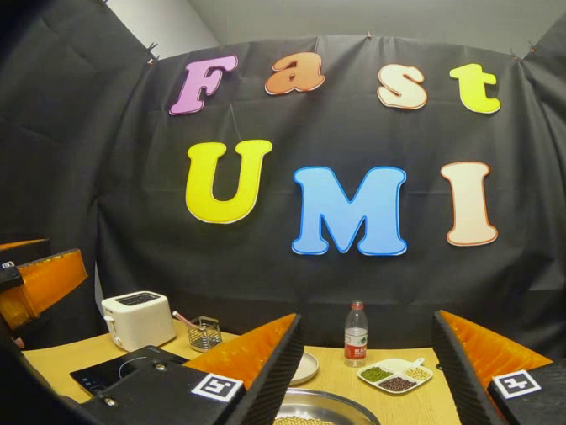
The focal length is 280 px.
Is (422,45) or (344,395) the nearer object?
(344,395)

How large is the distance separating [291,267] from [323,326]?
228mm

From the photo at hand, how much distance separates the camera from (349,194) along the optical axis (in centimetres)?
79.2

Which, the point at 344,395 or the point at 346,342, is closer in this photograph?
the point at 344,395

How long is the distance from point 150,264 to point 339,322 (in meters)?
0.71

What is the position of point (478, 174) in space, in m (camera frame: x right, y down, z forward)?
(0.604, -0.138, 0.677)

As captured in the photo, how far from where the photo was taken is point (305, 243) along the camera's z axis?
0.80 m

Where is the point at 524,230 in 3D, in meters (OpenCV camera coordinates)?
(0.747, 0.073, 0.595)

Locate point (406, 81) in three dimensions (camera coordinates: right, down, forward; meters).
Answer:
(0.425, -0.564, 0.815)

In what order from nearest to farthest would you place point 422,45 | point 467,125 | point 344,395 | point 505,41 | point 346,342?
point 344,395, point 346,342, point 467,125, point 422,45, point 505,41

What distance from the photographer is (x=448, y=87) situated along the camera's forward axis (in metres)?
0.76

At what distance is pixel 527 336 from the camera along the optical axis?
0.51m

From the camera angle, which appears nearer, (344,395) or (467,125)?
(344,395)

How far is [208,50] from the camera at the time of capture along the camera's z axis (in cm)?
102.9

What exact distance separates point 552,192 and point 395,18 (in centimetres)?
218.6

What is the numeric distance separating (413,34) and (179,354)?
296.4 cm

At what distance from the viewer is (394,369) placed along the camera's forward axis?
20.95 inches

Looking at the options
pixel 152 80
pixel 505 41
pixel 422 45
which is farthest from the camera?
pixel 505 41

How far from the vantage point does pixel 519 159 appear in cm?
63.4

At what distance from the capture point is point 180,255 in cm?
90.8

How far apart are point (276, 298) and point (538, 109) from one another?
124.5 centimetres

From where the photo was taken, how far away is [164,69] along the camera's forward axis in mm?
1008

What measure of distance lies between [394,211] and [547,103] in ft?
2.73
